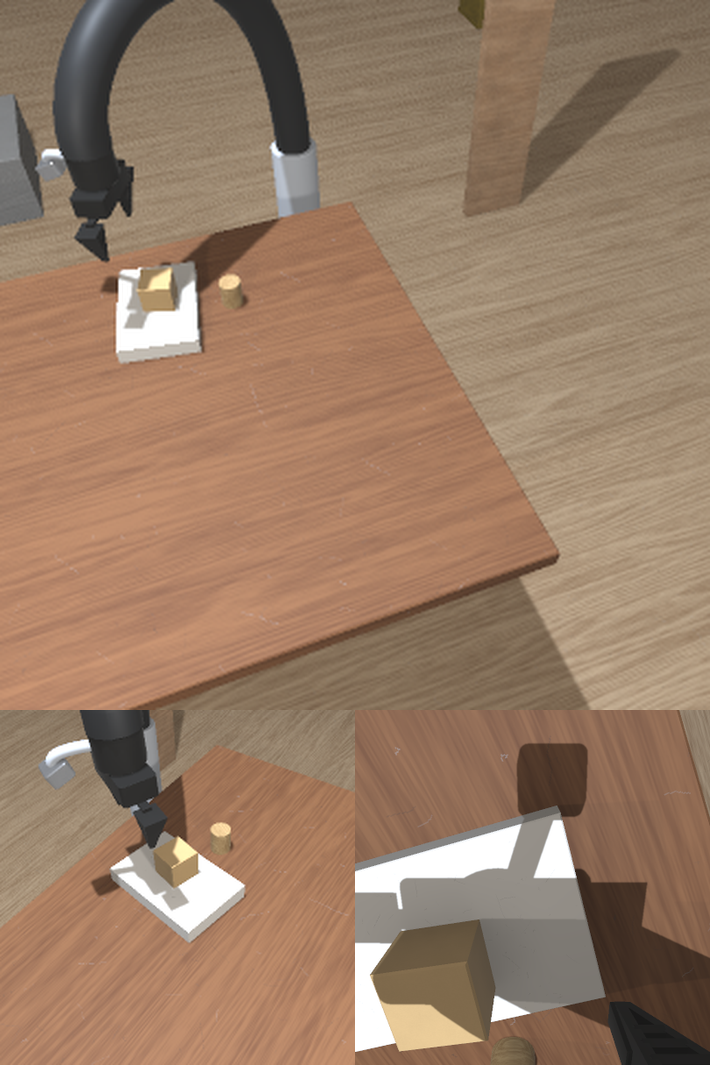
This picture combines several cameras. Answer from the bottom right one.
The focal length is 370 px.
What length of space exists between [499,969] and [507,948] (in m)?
0.016

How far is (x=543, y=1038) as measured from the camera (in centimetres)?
28.2

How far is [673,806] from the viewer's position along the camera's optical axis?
222mm

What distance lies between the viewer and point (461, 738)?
0.208 metres

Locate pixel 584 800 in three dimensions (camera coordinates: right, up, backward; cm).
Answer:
(3.1, 5.1, -22.0)

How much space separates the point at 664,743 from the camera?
21.0cm

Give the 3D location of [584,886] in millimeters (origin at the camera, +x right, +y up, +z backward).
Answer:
(33, 0, -239)

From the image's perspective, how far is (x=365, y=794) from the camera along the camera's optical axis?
8.56 inches

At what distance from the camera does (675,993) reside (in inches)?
10.56

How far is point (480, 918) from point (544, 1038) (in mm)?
125

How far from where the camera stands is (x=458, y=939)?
0.194 meters

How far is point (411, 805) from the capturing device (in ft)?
0.721

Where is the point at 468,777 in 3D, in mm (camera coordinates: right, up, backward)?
(-37, 64, -215)

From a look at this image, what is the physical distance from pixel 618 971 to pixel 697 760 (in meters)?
1.025

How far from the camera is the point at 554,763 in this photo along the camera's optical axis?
0.698ft
